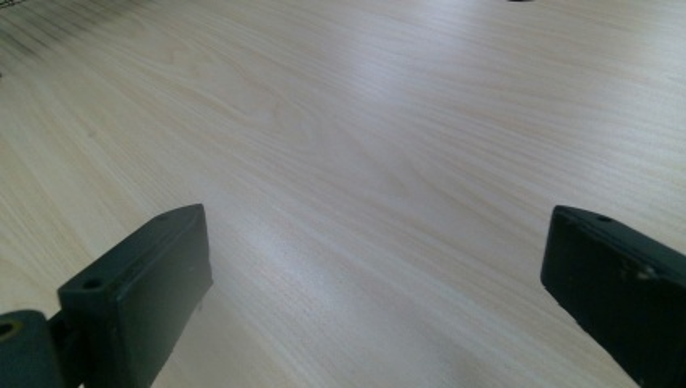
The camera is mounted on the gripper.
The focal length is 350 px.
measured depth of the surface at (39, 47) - 33.6 centimetres
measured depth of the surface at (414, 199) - 18.8 centimetres
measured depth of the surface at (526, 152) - 20.3 centimetres
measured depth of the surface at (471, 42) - 28.2 centimetres
